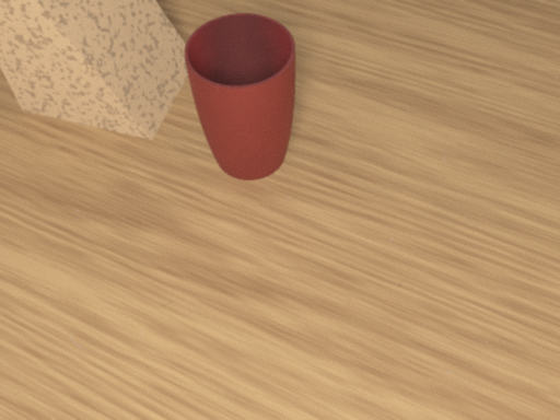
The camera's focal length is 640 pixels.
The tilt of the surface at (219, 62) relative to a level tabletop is 88 degrees.
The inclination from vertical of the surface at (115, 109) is 0 degrees.
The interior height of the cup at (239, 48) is 63 millimetres.
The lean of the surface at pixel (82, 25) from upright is 26 degrees.
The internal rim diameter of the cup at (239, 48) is 45 millimetres.
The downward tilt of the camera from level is 55 degrees.
